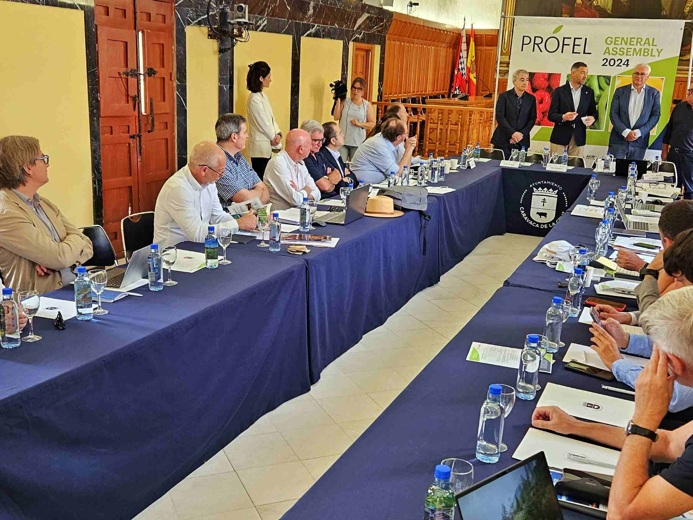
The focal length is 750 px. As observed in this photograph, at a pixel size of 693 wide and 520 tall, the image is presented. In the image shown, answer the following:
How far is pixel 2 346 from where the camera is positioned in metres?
2.56

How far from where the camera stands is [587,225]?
517cm

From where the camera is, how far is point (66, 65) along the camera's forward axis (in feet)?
18.6

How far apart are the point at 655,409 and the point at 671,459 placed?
0.35 metres

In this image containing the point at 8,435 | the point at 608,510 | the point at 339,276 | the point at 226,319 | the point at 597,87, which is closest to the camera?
the point at 608,510

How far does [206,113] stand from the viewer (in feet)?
25.2

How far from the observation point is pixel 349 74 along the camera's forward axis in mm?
10531

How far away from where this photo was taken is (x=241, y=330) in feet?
11.2

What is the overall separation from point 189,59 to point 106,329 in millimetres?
5170

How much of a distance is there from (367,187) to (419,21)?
8152mm

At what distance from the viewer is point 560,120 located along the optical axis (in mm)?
8596

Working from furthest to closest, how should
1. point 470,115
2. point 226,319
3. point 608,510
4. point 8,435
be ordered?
point 470,115
point 226,319
point 8,435
point 608,510

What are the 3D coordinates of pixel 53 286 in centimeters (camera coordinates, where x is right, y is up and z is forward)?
(-142, -13, 365)

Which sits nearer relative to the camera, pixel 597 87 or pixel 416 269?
pixel 416 269

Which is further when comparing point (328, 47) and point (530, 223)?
point (328, 47)

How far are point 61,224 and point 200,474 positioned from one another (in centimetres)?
139

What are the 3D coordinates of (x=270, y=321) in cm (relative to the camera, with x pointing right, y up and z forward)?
(-37, -30, 366)

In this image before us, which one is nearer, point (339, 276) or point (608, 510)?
point (608, 510)

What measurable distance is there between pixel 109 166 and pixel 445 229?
10.1ft

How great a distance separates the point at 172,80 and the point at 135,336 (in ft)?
16.7

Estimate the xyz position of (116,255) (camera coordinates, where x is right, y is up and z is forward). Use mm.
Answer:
(-2165, 43, 7068)

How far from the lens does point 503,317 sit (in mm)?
3073

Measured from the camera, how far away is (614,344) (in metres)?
2.56
